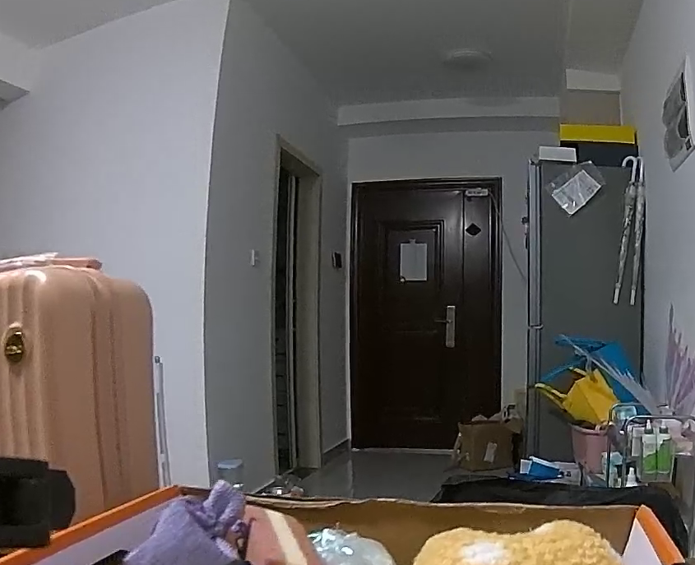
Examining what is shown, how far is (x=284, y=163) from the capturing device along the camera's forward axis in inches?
150.90

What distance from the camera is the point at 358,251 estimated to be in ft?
16.039

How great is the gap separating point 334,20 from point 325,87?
99.0 centimetres

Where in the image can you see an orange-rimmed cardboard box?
(49,554)

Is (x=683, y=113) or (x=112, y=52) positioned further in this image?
(x=112, y=52)

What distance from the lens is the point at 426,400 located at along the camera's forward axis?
4.659 metres

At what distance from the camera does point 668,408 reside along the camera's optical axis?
74.37 inches

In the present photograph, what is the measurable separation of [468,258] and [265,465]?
7.454 ft

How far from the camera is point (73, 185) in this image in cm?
300.8

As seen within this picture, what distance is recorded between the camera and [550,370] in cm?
273.1

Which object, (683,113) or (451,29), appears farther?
(451,29)

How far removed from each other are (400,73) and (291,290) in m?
1.649

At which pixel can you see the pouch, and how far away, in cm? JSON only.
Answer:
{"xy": [183, 554], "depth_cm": 23.0}

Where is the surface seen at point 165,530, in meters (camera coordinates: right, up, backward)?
(-0.082, -0.101, -0.241)

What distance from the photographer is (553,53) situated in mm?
3537

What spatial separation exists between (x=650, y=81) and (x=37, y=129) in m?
3.168

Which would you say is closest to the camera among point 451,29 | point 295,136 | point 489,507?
point 489,507

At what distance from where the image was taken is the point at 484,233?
15.213 feet

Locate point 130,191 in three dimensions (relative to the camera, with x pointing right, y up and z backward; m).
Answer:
(-1.080, 0.488, -2.901)
